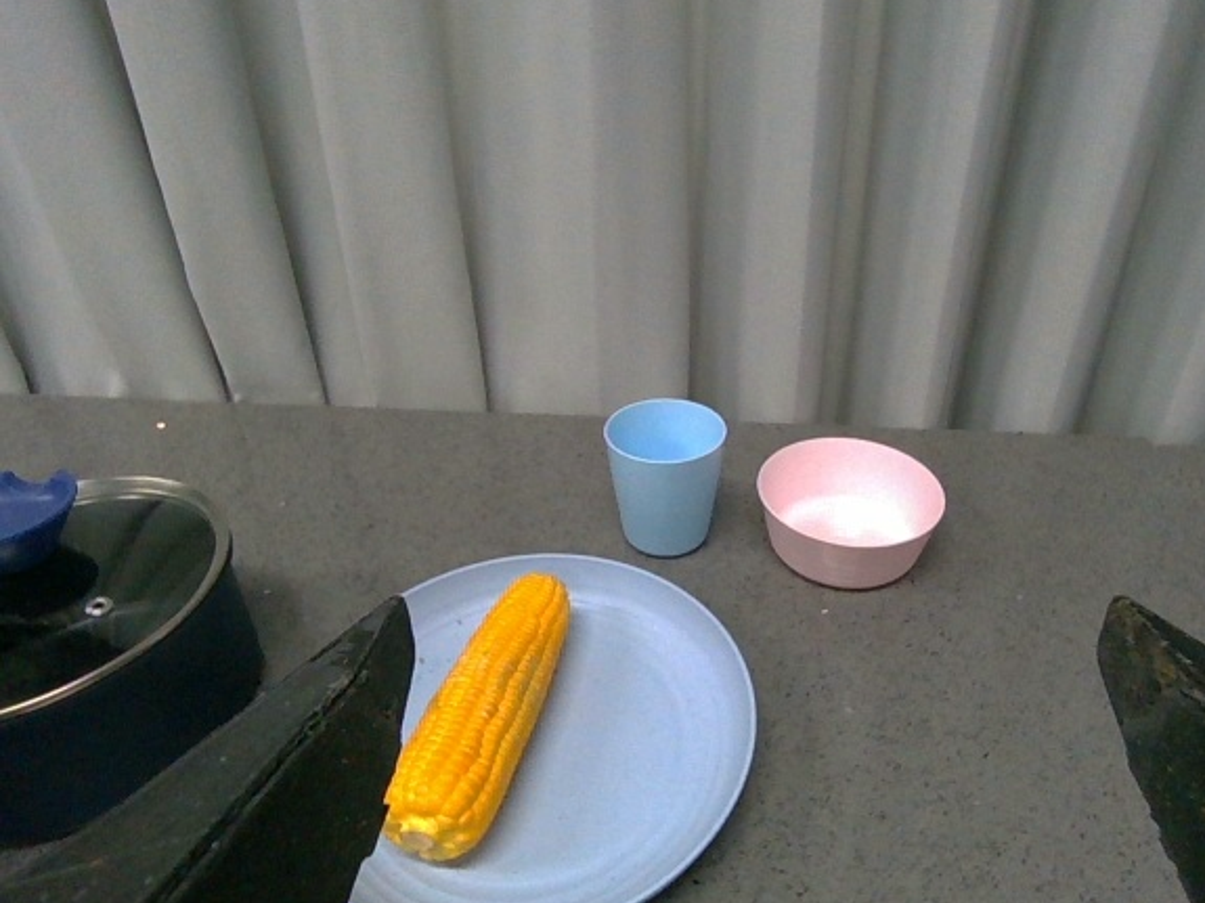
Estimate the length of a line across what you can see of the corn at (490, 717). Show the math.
True size ≈ 4.7 cm
Opposite edges: (437, 695), (529, 734)
Apparent size = √((529 - 437)² + (734 - 695)²) = 100 px
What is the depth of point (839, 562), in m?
0.505
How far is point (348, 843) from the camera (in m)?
0.084
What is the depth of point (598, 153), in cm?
59.3
